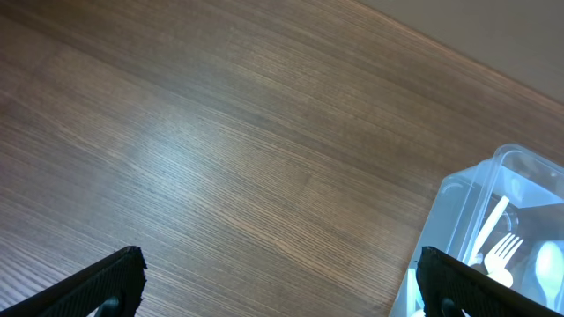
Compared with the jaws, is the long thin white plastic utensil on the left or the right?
Horizontally, the long thin white plastic utensil is offset from the gripper to the right.
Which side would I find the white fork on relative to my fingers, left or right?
Compared with the jaws, the white fork is off to the right.
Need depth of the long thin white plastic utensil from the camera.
The long thin white plastic utensil appears at a camera distance of 35.5 centimeters.
